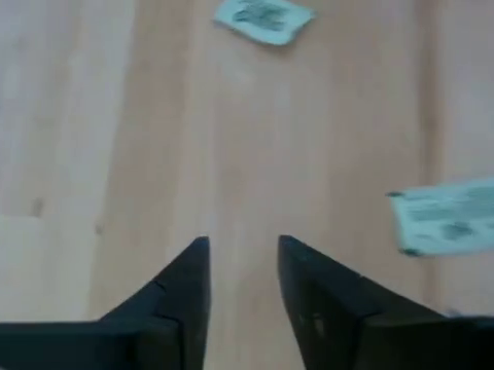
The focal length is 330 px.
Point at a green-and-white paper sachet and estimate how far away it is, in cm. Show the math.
Position in the image: (467, 217)
Edges: (460, 184), (467, 252)
Apparent span = √((467 − 460)² + (252 − 184)²) = 68 px
True span ≈ 3.5 cm
Distance from the camera = focal length × true span ÷ apparent span = 330 × 3.5 ÷ 68 = 17.0 cm
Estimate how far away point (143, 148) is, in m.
0.222
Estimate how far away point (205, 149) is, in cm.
21.1
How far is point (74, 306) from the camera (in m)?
0.209
